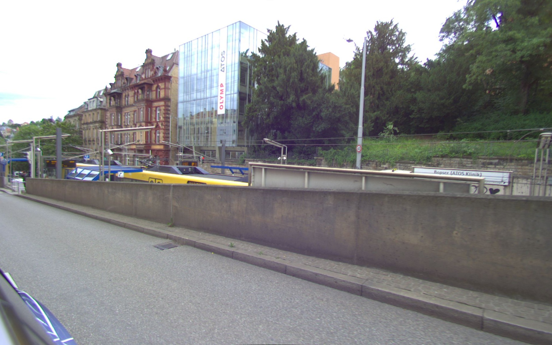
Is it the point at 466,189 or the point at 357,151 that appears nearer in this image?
the point at 466,189

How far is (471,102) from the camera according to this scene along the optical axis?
23845mm

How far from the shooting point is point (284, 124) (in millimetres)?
29701

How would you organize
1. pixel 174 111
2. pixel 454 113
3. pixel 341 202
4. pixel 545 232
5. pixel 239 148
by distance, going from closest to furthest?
pixel 545 232 < pixel 341 202 < pixel 454 113 < pixel 239 148 < pixel 174 111

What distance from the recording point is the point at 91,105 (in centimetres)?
6916

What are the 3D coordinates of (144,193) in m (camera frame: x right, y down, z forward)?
(-3.69, 0.61, 8.30)

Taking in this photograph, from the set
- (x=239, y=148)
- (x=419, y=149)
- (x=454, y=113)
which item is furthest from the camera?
(x=239, y=148)

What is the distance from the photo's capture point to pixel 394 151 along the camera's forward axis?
23363mm

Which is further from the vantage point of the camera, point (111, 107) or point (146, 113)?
point (111, 107)

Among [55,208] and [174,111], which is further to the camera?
[174,111]

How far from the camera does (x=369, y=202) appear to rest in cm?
394

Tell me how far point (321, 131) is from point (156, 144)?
31650 mm

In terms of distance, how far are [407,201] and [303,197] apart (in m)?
1.58

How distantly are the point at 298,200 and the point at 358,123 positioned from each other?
2275 centimetres

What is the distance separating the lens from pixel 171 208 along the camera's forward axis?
726cm

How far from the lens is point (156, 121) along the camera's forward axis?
4771 cm

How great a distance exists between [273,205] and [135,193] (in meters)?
5.50

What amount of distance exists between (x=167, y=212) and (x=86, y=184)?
666 cm

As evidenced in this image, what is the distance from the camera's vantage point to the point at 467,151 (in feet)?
64.2

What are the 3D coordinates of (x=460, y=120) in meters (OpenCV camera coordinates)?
(16.57, -4.35, 25.19)

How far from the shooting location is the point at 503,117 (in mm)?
23817

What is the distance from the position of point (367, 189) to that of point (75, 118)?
299 feet

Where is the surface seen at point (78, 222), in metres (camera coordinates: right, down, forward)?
(-6.19, 1.58, 9.18)
